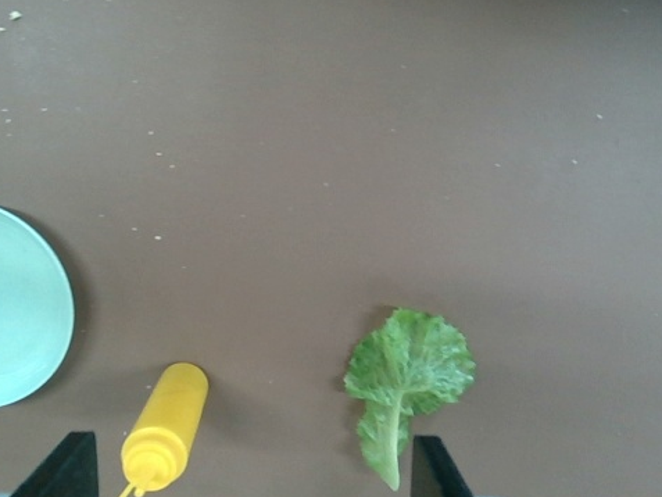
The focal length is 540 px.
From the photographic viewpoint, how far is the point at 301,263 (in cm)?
51.0

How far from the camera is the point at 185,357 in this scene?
515 mm

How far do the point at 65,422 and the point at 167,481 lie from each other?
200 millimetres

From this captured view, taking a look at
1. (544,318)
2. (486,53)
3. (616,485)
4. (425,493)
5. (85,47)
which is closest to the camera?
(425,493)

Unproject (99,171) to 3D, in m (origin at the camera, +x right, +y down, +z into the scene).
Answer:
(-0.212, -0.070, 0.478)

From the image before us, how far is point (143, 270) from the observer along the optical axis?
497mm

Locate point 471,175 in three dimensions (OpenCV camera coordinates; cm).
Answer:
(13.0, -6.8, 51.1)

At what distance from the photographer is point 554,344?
1.794 ft

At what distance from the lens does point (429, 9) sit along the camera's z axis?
0.48 metres

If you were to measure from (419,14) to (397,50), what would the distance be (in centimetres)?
3.6

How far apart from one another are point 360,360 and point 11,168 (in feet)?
1.22

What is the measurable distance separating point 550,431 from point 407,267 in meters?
0.23

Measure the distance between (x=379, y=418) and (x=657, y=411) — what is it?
29.2 cm

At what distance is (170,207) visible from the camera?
48.9cm

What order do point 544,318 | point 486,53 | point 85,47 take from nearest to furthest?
point 85,47, point 486,53, point 544,318

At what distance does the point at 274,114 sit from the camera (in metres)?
0.48

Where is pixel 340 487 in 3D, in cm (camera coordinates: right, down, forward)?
(1.0, 24.8, 55.3)

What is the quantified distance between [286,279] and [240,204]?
83 millimetres

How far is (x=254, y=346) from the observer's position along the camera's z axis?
52.0 cm

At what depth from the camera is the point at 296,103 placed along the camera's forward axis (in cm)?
48.5

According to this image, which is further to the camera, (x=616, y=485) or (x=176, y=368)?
(x=616, y=485)

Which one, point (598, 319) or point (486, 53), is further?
point (598, 319)

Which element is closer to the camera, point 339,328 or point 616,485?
point 339,328
